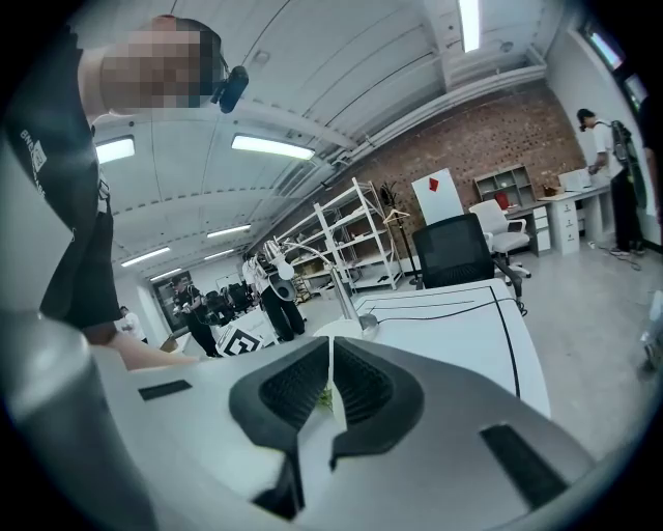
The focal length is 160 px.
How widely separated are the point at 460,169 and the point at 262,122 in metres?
2.876

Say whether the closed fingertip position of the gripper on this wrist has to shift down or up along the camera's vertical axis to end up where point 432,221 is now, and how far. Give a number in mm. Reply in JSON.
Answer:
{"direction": "up", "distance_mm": 593}

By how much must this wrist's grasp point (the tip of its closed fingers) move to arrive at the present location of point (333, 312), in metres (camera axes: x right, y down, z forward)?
(0.014, 0.808, 2.452)

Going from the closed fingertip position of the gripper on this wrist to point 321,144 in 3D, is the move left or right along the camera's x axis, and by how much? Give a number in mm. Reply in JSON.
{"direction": "left", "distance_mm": 190}

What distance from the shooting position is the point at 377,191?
2.757m

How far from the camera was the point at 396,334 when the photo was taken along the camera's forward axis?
1.334 feet

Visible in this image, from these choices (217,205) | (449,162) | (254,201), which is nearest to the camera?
(449,162)

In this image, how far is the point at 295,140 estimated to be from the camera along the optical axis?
6.890 feet

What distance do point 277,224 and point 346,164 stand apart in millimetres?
3040

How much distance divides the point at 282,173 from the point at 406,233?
8.948ft

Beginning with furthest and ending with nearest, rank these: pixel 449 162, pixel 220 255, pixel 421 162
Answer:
pixel 220 255 > pixel 421 162 > pixel 449 162

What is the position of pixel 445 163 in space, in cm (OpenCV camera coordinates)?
(178.2, -154.4, 190.6)

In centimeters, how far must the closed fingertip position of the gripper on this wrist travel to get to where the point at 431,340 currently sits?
35.8

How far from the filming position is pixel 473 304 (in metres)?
0.356

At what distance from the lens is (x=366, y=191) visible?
2.771 meters

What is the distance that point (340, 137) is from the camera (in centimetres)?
222.6

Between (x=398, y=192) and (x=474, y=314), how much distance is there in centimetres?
272.4

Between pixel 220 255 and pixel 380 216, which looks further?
pixel 220 255

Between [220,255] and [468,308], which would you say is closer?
[468,308]

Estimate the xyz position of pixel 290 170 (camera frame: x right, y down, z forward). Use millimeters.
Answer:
(-815, -1763, 2738)

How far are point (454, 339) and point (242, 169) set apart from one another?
317.4cm

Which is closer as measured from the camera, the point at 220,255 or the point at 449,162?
the point at 449,162

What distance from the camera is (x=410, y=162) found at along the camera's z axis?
2230mm

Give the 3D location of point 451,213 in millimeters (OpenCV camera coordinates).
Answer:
(1522, -622, 1687)

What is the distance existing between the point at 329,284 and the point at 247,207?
9.545ft

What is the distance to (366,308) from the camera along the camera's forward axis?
2.074ft

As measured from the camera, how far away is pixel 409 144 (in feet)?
6.983
